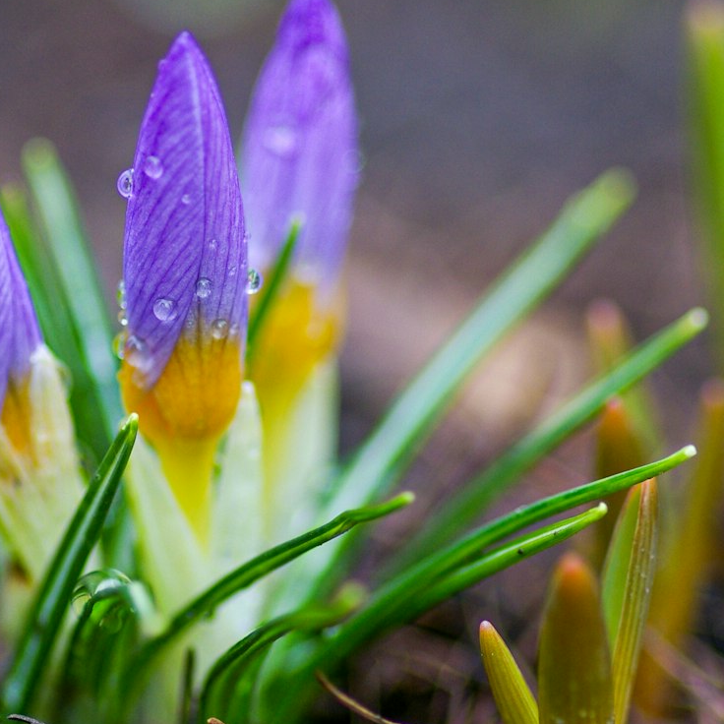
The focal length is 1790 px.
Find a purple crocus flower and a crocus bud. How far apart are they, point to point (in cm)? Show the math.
Purple crocus flower: at (183, 273), depth ≈ 13.3 cm
Crocus bud: at (319, 208), depth ≈ 15.3 cm
Difference in the image plane ≈ 1.3 cm
Depth difference = 15.3 − 13.3 = 2.0 cm
Straight-line distance = √(difference in the image plane² + depth difference²) = √(1.3² + 2.0²) = 2.4 cm
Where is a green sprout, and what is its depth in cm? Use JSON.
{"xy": [580, 702], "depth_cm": 12.5}
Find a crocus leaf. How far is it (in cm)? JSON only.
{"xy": [461, 366], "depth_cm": 16.5}
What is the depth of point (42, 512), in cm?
14.4
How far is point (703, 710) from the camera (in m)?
0.16
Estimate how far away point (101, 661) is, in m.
0.14
